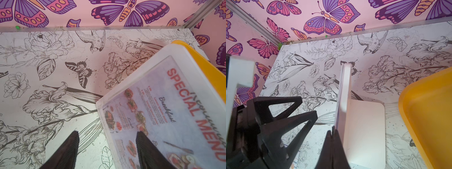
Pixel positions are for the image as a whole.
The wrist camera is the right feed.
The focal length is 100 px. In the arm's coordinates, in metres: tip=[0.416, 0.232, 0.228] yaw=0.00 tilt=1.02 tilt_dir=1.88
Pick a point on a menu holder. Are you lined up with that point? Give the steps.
Menu holder: at (343, 92)
Spot straight below the gripper: (367, 135)
Error right in the picture ≈ 0.015 m, after correcting for the viewing angle (in raw pixels, the point is left of the landing spot)
Error up in the picture ≈ 0.040 m
Picture right, in the arm's axes = (cos(yaw), sin(yaw)) = (cos(0.00), sin(0.00)) = (1.000, 0.000)
Picture up, in the arm's axes = (-sin(yaw), cos(yaw)) = (0.000, 1.000)
Move = error right * picture right + error up * picture up = 0.015 * (1.000, 0.000) + 0.040 * (0.000, 1.000) = (0.015, 0.040) m
Target = tip + move = (0.416, 0.232) + (0.015, 0.040) = (0.431, 0.272) m
Distance to move = sqrt(0.015^2 + 0.040^2) = 0.043 m
Lined up (within 0.02 m)? 0.043 >= 0.02, so no
